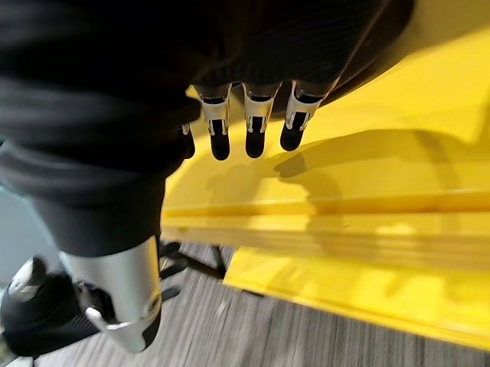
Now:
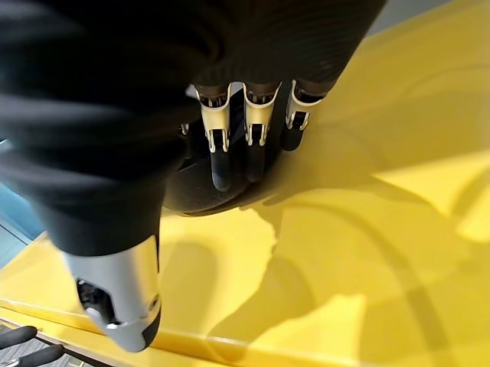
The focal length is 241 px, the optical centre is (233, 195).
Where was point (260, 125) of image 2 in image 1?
on the gripper
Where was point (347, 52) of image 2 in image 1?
on the gripper
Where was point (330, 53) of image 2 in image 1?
on the gripper
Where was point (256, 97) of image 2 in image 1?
on the gripper
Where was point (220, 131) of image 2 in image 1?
on the gripper
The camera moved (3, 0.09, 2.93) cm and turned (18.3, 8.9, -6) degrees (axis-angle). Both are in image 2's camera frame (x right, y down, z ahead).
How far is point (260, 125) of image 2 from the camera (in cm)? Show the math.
Same point in image 1: it moves with the camera, so can't triangulate
Estimated depth ≈ 13.6 cm
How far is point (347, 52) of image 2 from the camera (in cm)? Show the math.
Same point in image 1: it moves with the camera, so can't triangulate
Estimated depth ≈ 7.4 cm
